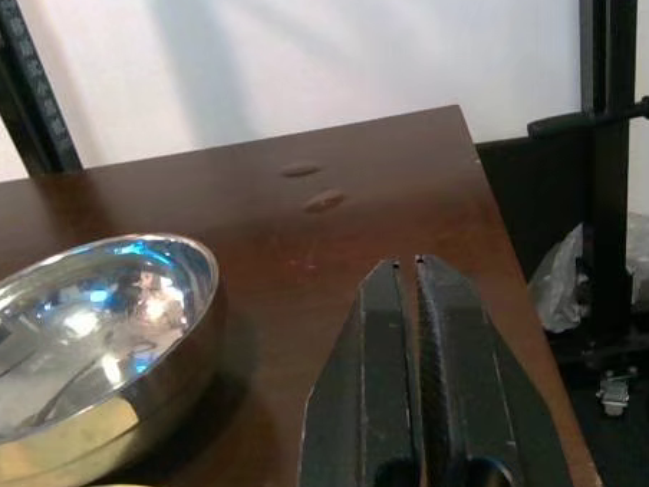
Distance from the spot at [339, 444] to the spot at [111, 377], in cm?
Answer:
about 27.9 centimetres
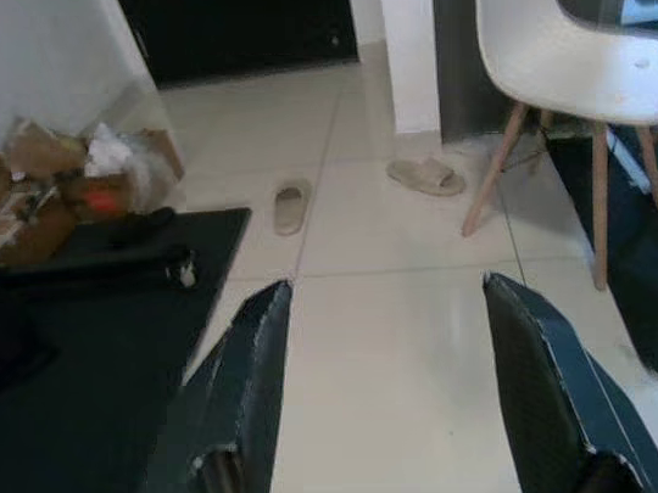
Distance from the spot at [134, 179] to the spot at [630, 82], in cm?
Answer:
about 123.8 centimetres
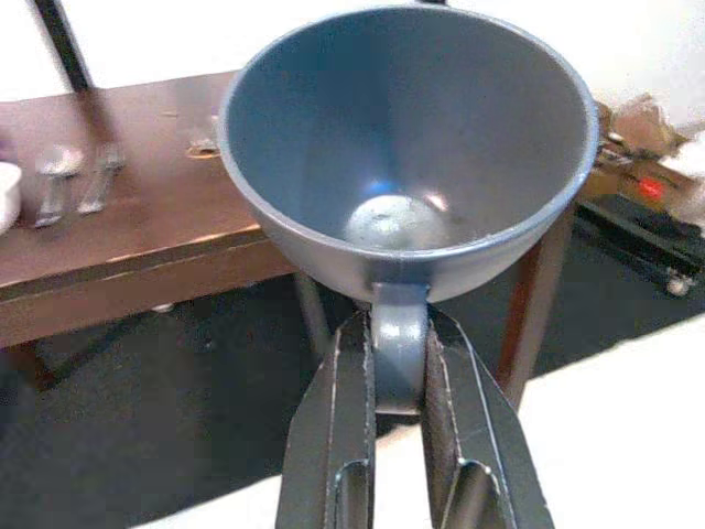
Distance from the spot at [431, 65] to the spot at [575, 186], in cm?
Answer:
about 7.9 centimetres
